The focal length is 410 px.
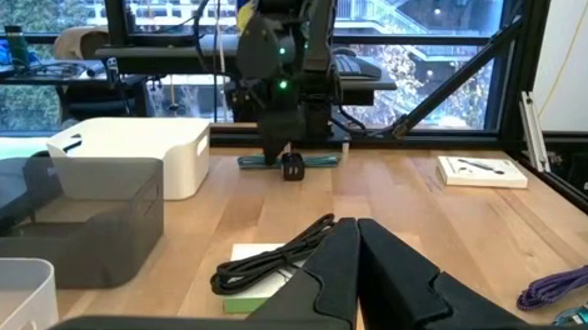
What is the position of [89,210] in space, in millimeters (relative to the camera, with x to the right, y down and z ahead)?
(-252, 56, 508)

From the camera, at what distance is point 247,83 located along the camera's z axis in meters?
0.569

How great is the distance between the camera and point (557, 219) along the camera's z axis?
494 mm

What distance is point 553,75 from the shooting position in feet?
8.429

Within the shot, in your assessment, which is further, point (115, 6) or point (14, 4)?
point (14, 4)

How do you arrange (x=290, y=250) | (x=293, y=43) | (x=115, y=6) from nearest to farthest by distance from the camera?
(x=290, y=250)
(x=293, y=43)
(x=115, y=6)

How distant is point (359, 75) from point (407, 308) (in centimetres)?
108.3

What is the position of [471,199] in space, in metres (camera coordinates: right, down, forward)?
(0.245, 0.048, 0.550)

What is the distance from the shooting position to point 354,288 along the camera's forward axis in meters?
0.067

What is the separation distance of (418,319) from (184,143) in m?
0.498

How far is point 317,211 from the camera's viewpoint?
0.521 m

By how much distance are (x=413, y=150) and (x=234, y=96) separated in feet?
1.146

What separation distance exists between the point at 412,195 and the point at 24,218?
0.492 meters

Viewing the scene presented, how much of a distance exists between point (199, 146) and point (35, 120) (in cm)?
336.5

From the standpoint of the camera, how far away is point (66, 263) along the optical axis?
1.197 ft

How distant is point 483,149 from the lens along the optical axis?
0.751m

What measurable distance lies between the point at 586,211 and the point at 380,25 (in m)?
3.057

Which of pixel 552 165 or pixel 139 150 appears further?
pixel 552 165

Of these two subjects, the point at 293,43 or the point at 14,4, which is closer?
the point at 293,43

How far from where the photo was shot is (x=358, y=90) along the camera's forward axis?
1.042m

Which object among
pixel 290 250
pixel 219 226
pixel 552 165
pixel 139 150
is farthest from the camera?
pixel 552 165

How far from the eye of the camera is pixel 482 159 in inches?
26.21

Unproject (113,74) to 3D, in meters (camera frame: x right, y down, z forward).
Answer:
(-0.495, -0.249, 1.127)
